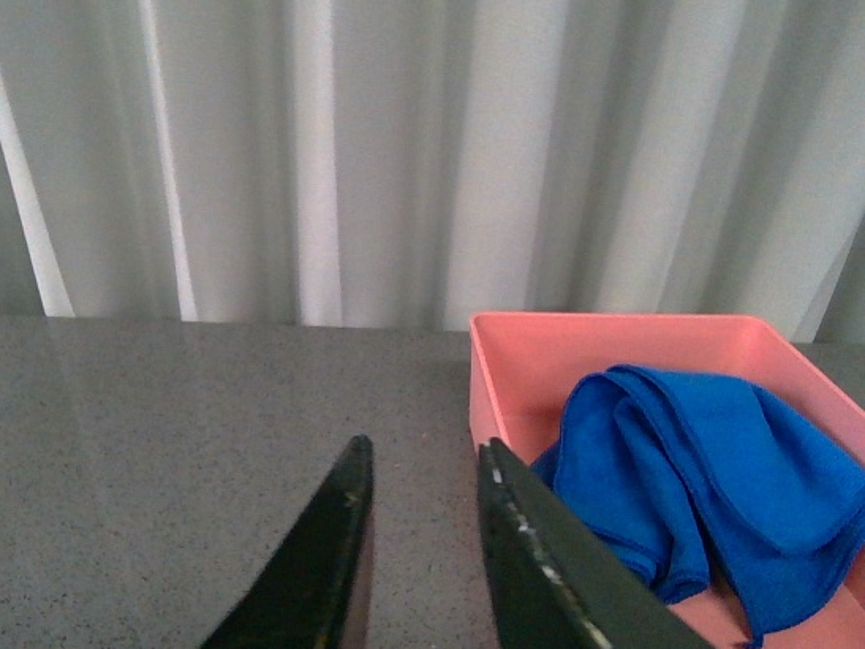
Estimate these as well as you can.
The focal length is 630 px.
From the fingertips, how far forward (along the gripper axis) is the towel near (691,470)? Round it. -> 23 cm
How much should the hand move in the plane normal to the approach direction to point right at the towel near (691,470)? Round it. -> 21 cm to the right, 23 cm down
